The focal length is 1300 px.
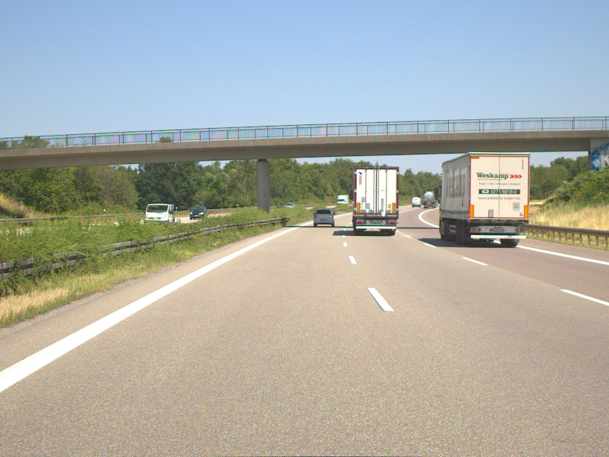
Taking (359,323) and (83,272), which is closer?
(359,323)

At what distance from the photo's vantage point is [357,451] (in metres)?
8.18

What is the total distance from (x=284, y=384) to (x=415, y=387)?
114 centimetres

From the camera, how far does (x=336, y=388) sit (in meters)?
11.1

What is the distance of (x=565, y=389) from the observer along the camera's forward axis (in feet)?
36.7

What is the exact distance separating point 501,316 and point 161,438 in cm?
1068

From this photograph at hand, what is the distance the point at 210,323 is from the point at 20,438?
28.9 feet

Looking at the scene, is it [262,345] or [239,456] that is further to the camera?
[262,345]

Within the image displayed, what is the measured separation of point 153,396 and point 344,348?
4.08 metres

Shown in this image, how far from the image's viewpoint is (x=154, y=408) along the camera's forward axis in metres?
9.93

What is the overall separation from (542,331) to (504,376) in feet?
15.7

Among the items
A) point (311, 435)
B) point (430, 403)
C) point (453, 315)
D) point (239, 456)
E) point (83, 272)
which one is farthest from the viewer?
point (83, 272)

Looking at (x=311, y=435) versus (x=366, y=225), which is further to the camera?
(x=366, y=225)

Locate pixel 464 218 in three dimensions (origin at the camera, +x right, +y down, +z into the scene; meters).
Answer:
(7.97, -0.52, 65.09)

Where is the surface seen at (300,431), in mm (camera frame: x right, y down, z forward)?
(-26, 1388, 8978)

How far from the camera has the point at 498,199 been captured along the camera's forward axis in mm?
53974

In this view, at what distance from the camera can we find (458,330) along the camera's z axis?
54.1 ft

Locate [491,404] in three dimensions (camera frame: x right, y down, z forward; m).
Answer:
(1.48, 1.38, 10.31)

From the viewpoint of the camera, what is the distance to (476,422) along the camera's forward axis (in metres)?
9.41

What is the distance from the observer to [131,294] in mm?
22631

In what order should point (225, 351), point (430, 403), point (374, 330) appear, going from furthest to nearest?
point (374, 330) > point (225, 351) > point (430, 403)

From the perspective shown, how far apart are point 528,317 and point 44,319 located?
6.88m

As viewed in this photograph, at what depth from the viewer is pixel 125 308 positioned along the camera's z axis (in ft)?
64.5
